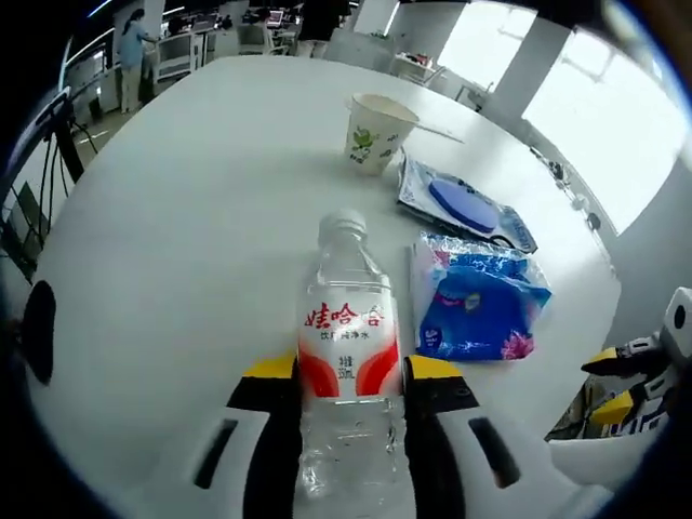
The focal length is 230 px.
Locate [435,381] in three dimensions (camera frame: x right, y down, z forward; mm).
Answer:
(34, 51, 81)

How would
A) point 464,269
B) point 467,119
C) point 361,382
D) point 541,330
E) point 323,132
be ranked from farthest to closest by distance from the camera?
point 467,119, point 323,132, point 541,330, point 464,269, point 361,382

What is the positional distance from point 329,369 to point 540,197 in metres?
0.724

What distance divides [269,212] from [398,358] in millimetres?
156

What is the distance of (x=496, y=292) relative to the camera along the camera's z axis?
15.7 centimetres

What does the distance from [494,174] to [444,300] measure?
1.359 feet

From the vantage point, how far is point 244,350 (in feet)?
0.407

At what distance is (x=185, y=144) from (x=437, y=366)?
340 mm

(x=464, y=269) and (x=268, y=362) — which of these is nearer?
(x=268, y=362)

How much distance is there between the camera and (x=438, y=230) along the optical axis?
236mm

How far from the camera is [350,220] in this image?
0.466 ft

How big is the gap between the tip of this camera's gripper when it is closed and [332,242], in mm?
60

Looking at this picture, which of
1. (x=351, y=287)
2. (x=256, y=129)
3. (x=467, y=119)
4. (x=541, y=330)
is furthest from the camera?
(x=467, y=119)

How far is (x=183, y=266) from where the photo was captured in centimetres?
13.8

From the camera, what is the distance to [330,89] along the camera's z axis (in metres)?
0.415

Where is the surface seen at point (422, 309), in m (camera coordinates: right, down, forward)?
(0.050, 0.038, 0.156)

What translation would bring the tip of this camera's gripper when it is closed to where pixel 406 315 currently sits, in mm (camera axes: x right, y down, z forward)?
(44, -6, 46)

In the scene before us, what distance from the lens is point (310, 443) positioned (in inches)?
3.07

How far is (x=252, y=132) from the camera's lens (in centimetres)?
24.7

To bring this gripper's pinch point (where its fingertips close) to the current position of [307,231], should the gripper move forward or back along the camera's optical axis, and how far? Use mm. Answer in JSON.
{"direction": "forward", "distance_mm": 62}

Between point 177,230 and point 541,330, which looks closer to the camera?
point 177,230

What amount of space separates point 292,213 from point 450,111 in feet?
2.486

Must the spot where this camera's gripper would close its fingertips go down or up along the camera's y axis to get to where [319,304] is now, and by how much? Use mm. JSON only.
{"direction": "up", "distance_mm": 30}

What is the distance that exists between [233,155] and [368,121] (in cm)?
15.3

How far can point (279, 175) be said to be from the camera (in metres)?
0.214

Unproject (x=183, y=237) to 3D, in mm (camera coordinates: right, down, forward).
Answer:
(-139, -17, 149)
